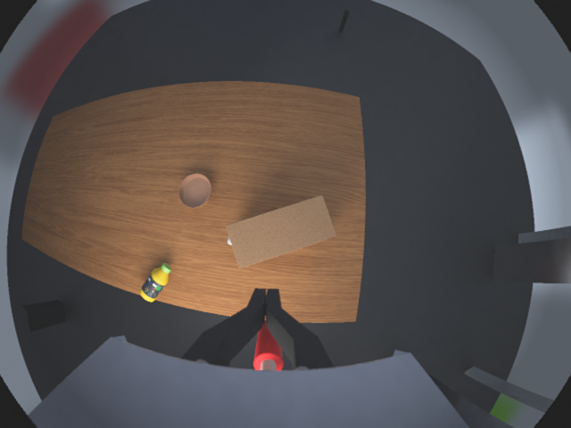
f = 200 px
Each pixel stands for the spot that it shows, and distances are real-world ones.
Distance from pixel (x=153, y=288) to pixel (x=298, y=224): 452 millimetres
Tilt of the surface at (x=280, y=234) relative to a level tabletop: 0°
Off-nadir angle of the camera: 10°
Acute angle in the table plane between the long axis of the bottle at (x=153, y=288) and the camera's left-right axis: 50°
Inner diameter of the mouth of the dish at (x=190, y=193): 103 millimetres
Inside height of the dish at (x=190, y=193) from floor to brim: 21 millimetres
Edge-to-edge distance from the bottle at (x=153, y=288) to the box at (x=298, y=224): 224 millimetres
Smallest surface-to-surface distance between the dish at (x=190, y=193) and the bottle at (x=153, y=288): 182 millimetres
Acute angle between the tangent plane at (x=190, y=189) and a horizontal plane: 1°
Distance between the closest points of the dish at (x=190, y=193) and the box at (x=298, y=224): 118 millimetres
